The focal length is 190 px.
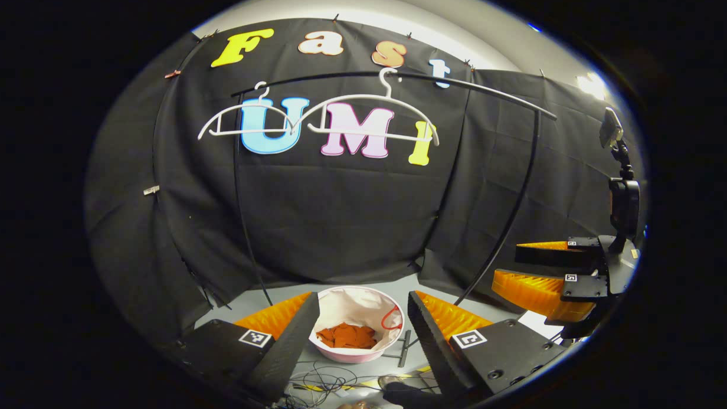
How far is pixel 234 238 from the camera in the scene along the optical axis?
0.919 meters

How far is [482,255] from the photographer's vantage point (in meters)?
1.044

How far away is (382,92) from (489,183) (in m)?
0.860

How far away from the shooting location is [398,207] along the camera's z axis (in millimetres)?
1157

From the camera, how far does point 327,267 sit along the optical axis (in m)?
1.224

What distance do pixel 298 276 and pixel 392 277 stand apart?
758 mm

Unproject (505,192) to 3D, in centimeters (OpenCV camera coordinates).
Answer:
(82.8, -8.6, 87.5)

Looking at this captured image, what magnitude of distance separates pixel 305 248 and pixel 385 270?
0.703 metres

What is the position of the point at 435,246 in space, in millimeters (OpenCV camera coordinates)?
(588, 387, 1432)

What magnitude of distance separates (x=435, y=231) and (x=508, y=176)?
29.48 inches

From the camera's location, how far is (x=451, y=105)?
89.7 cm

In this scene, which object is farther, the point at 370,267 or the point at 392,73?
the point at 370,267

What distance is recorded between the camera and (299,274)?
1.192 m

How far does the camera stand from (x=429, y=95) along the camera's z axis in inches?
33.33

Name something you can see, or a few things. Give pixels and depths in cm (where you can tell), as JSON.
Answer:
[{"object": "round white hamper", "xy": [370, 299]}, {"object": "grey floor", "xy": [251, 298], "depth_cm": 105.5}, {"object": "black rail", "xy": [458, 84]}]

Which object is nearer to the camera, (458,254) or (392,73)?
(392,73)

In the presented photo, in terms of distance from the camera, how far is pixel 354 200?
103.9cm

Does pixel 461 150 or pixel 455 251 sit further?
pixel 455 251
